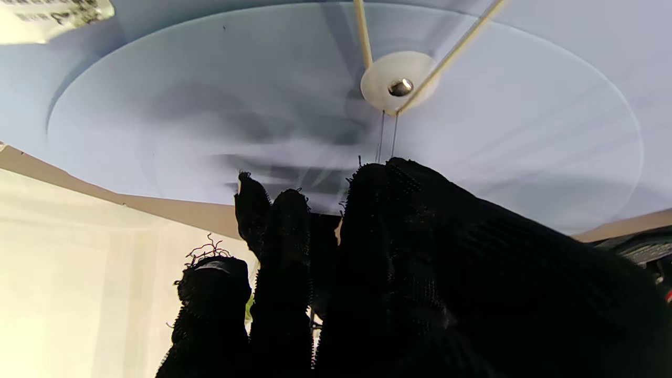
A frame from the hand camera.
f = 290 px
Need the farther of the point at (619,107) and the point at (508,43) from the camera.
the point at (619,107)
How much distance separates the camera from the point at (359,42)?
8.4 cm
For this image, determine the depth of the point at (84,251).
34.7 cm
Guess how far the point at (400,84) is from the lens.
9.9 cm
